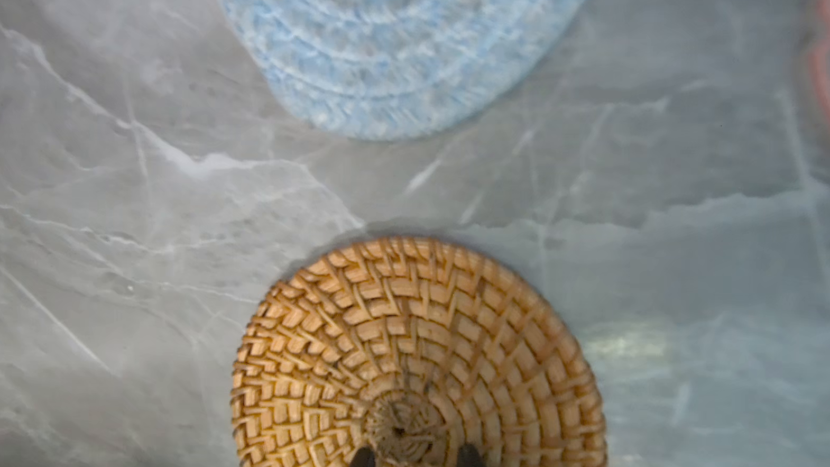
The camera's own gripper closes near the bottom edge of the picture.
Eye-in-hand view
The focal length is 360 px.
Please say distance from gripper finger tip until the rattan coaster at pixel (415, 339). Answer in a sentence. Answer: The rattan coaster at pixel (415, 339) is 31 mm away.
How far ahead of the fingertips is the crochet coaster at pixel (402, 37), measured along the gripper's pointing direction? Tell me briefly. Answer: Estimated 42 mm.
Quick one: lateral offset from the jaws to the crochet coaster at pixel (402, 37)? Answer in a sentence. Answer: I'd say 2 mm left.
